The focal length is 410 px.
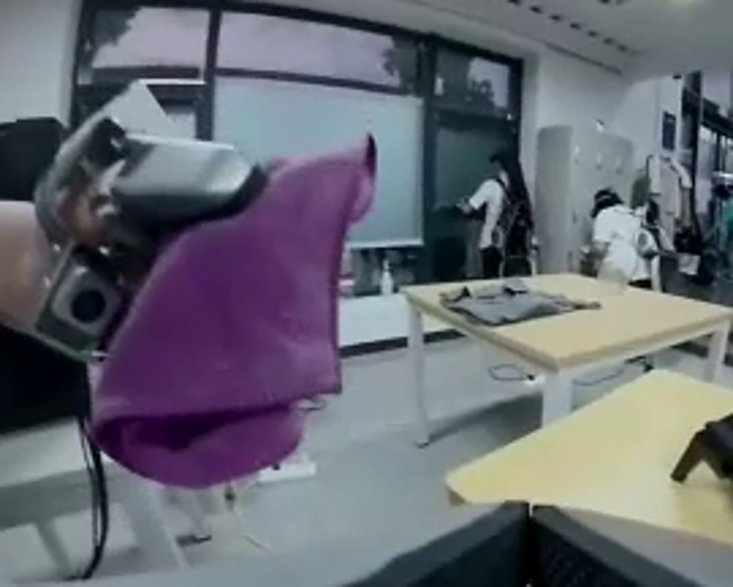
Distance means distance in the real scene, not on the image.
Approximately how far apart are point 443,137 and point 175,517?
112.29 inches

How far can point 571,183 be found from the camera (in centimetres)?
266.6

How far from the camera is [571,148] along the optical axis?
260.7cm

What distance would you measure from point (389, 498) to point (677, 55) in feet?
12.658

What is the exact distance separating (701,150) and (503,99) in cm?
289.1

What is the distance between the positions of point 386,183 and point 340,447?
6.340 feet

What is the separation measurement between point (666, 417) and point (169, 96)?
2.987m

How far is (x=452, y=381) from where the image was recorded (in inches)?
91.95

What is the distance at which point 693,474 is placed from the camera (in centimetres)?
36.8

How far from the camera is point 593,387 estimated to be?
2001 millimetres

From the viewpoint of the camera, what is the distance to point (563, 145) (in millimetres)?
2672

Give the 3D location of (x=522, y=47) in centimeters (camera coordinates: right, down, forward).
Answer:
(110.5, -199.7, 283.7)

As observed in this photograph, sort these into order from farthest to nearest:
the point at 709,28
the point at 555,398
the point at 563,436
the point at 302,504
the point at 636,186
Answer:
the point at 636,186 → the point at 709,28 → the point at 302,504 → the point at 555,398 → the point at 563,436

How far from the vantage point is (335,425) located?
1.967m

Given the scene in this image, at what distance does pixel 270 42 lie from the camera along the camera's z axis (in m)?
2.604

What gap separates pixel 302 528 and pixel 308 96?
2.542 metres

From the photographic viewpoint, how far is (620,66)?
2.964 meters

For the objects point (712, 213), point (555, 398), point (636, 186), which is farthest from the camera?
point (712, 213)

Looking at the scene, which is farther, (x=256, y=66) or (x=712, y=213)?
(x=712, y=213)

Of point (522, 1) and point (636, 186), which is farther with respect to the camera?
point (636, 186)

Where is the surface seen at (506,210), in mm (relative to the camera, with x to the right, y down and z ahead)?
(987, -620, 2840)

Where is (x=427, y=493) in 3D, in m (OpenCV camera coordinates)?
(0.188, 0.731, 1.416)

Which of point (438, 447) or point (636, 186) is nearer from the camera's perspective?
point (438, 447)
